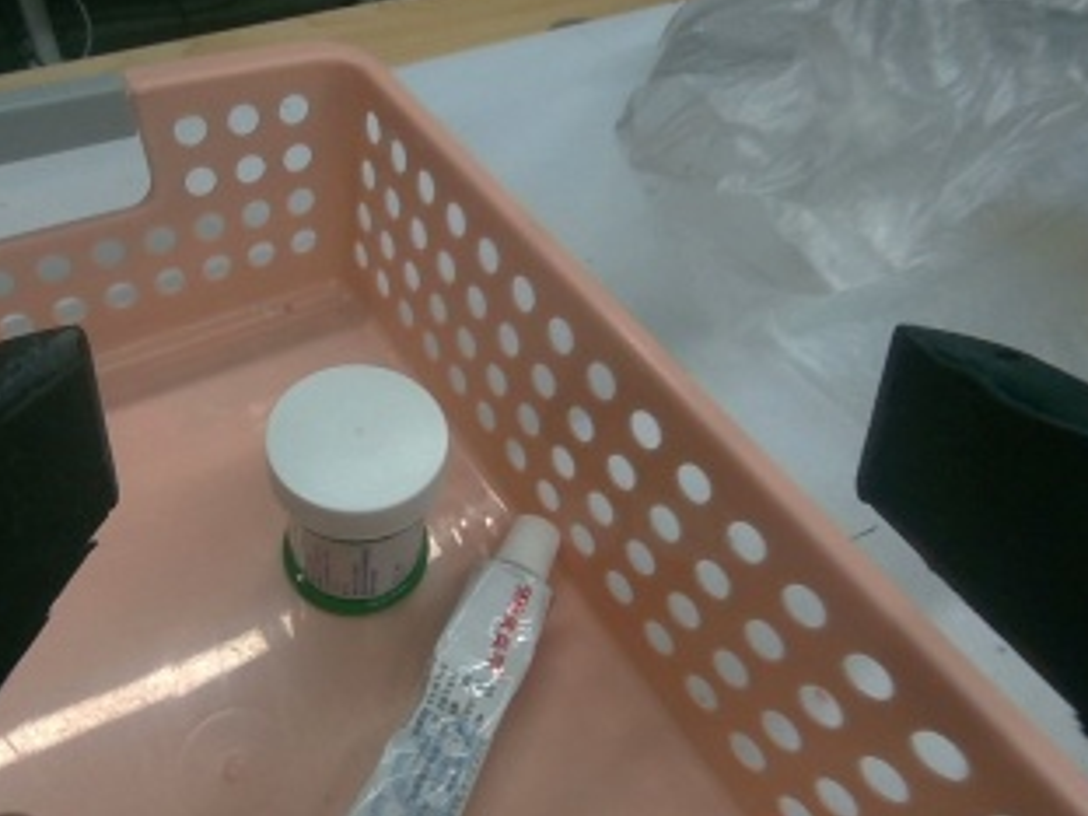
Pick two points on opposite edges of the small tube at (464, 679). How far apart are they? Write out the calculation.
Physical span ≈ 2.0 cm
Opposite edges: (430, 662), (508, 702)
Apparent span = √((508 - 430)² + (702 - 662)²) = 88 px
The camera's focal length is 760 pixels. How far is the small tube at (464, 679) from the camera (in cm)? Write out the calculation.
Distance from the camera = focal length · physical span / apparent span = 760 · 2.0 / 88 = 17.3 cm
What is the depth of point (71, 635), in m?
0.187
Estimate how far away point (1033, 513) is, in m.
0.065
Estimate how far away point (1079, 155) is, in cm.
37.1
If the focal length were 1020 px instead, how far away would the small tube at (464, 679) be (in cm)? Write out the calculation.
Distance from the camera = focal length · physical span / apparent span = 1020 · 2.0 / 88 = 23.2 cm
